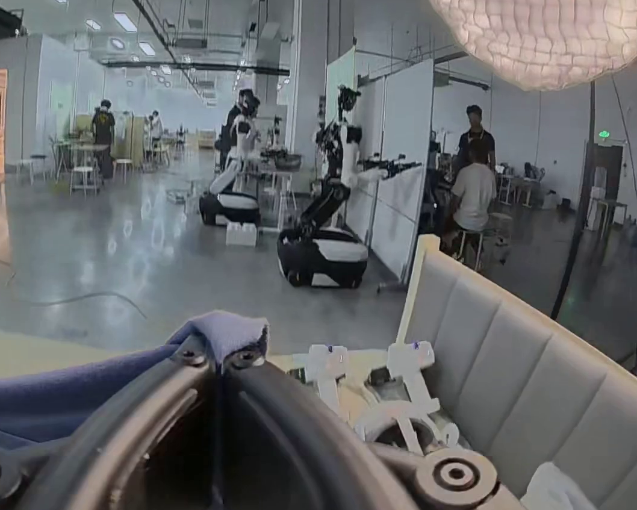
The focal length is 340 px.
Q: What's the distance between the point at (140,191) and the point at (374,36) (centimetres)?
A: 550.4 cm
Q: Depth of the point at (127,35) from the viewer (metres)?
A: 5.262 m
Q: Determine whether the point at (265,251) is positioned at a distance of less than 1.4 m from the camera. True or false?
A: false
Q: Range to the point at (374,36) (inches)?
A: 238.1 in
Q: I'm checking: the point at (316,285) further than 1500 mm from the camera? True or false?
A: true
